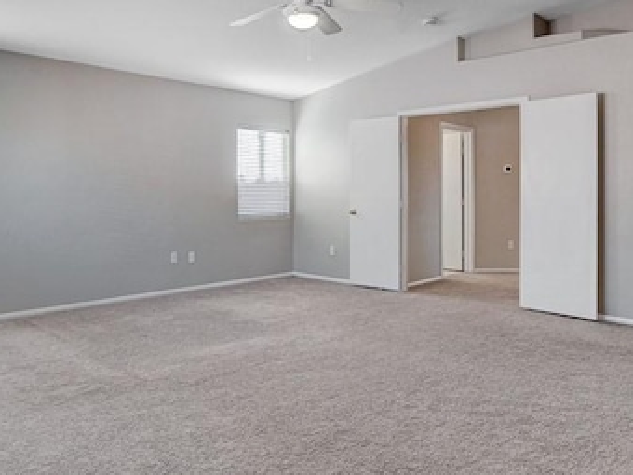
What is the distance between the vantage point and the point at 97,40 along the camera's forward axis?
5.11 metres

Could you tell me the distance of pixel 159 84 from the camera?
21.2 ft

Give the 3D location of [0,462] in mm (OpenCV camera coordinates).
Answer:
(-1437, 1012, 2671)

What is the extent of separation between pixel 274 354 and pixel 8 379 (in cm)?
178

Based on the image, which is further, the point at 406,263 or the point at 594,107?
the point at 406,263

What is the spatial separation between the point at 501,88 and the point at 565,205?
1396mm

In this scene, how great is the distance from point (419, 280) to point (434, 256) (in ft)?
1.57

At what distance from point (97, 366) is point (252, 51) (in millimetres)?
3402

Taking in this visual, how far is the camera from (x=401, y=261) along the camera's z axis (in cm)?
680

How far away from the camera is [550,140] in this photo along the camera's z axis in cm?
543

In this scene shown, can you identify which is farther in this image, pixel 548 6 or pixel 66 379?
pixel 548 6

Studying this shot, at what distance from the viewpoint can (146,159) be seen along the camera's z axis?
6.41 meters

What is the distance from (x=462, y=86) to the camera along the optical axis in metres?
6.07

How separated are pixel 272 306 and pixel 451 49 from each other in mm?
3458

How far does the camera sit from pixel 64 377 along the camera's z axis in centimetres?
383

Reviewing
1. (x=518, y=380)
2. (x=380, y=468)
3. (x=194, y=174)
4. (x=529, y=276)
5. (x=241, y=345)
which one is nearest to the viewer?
(x=380, y=468)

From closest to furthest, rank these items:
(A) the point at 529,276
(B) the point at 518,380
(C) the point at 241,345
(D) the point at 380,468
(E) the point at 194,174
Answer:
(D) the point at 380,468 → (B) the point at 518,380 → (C) the point at 241,345 → (A) the point at 529,276 → (E) the point at 194,174

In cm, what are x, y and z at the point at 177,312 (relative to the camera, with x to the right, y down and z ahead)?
(-140, 73, 577)

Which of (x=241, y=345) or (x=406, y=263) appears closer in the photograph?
(x=241, y=345)

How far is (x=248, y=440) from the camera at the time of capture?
2.87 meters

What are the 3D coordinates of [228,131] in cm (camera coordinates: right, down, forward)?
(-115, -140, 719)

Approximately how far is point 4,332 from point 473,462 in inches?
165

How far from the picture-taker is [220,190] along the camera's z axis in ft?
23.5
